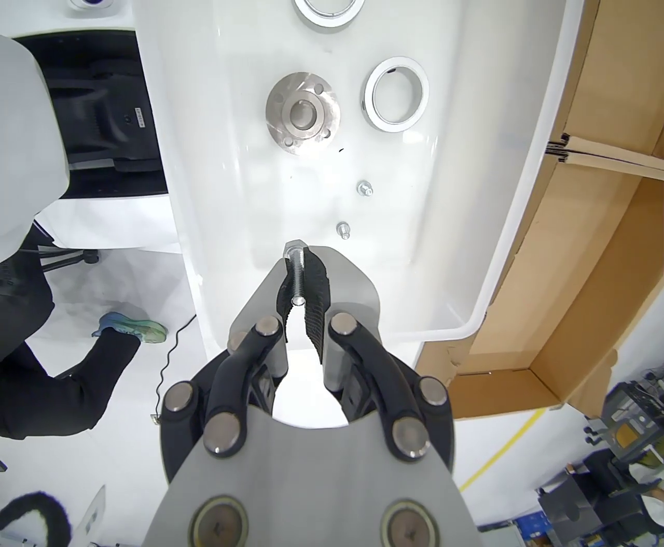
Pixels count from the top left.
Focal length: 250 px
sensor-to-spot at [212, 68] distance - 172 mm
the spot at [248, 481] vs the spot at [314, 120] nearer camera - the spot at [248, 481]
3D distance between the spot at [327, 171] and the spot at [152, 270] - 1008 mm
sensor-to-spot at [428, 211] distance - 237 mm
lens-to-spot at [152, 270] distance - 973 mm
